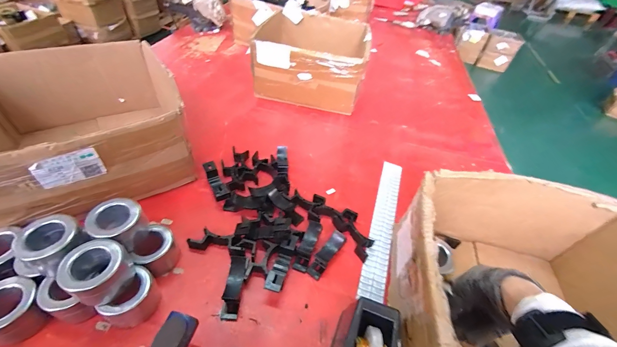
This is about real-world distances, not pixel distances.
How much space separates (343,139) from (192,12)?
3.073ft

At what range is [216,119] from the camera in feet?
2.529

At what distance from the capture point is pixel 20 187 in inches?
15.44

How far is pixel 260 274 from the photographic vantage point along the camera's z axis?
0.460 m

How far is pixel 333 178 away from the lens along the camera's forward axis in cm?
65.7

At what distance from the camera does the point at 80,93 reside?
625 millimetres

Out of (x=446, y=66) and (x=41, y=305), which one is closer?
(x=41, y=305)

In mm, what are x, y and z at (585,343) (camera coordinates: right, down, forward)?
(201, 123, 197)

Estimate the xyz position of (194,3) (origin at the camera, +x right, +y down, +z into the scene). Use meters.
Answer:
(-0.470, -0.706, 1.121)

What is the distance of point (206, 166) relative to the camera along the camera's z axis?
587mm

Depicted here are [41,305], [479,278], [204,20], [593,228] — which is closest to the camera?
[479,278]

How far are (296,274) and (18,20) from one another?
7.555ft

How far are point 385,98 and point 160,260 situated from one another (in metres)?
0.786

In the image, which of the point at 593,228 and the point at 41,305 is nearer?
the point at 41,305

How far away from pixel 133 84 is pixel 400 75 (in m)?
0.905

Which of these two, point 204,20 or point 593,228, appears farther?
point 204,20

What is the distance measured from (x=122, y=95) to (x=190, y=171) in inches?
12.13

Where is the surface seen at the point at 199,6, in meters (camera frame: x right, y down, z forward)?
(-0.455, -0.695, 1.125)

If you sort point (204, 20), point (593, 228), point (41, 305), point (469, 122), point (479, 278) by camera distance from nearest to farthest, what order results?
point (479, 278)
point (41, 305)
point (593, 228)
point (469, 122)
point (204, 20)

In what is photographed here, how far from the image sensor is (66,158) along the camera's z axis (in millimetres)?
396

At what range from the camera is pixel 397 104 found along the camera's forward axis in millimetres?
898

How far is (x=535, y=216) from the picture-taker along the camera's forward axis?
474mm

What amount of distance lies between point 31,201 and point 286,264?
0.404m
